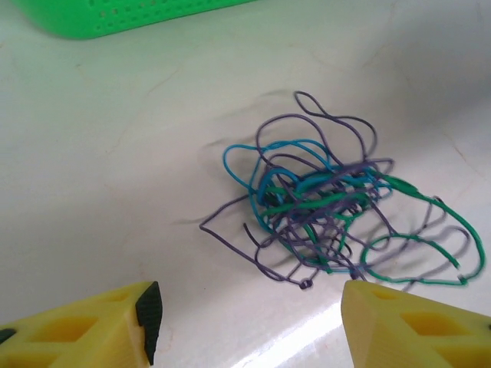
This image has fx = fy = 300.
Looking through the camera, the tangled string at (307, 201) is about 166 millimetres away.
